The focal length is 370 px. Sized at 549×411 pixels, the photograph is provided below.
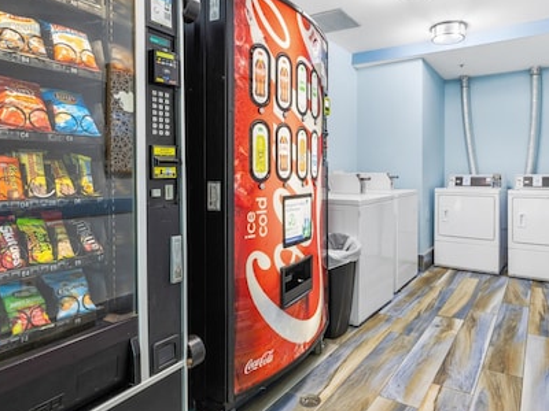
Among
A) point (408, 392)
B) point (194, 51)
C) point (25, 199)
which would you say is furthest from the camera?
point (408, 392)

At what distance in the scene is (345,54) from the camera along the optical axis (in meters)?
4.13

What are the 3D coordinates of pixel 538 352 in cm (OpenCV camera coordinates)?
(161, 89, 218)

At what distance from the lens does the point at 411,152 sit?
4051mm

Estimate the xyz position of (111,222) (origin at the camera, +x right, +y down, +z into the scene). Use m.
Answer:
(-0.53, 0.05, 1.30)

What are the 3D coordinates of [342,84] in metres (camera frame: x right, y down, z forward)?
(0.79, -1.40, 4.11)

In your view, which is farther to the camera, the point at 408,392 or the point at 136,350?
the point at 408,392

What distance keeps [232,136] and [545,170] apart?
4.35 meters

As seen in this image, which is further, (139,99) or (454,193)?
(454,193)

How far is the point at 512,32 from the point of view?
10.5ft

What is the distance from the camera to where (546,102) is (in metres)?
4.09

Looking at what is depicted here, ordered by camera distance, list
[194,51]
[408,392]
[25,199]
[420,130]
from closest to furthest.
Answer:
[25,199] → [194,51] → [408,392] → [420,130]

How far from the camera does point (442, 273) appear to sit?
4015 millimetres

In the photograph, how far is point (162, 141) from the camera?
4.19 ft

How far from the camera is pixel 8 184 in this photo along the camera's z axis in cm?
115

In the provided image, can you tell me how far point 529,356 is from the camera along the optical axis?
2140 millimetres

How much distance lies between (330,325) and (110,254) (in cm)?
164

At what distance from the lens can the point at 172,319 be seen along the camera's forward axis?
137cm

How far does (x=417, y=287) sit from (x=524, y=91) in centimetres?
286

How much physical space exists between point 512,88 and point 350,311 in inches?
145

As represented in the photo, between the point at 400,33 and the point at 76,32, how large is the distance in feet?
10.6

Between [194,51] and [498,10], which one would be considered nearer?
[194,51]

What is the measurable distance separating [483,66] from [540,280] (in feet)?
8.13
